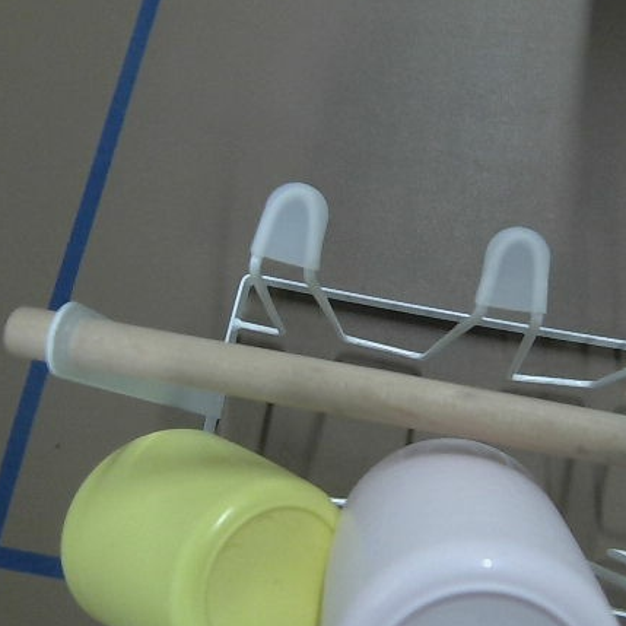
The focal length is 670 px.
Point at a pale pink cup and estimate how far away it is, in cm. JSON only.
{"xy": [492, 601], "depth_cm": 15.5}
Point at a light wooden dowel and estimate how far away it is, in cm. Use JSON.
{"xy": [420, 412], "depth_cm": 17.2}
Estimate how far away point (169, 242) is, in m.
0.36
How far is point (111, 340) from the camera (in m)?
0.17
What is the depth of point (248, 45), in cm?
38.5
